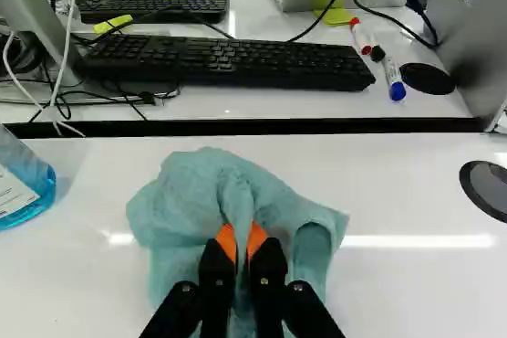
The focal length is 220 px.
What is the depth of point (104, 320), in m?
0.180
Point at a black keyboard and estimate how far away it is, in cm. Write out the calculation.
Pixel: (253, 63)
Endpoints: (88, 55), (367, 69)
Span in pixels = sqrt((367 - 88)^2 + (69 - 55)^2) = 279 px
True span: about 42.2 cm
Distance from the camera = focal length * true span / span in pixels = 220 * 42.2 / 279 = 33.3 cm
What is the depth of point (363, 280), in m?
0.198
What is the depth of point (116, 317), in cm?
18.1
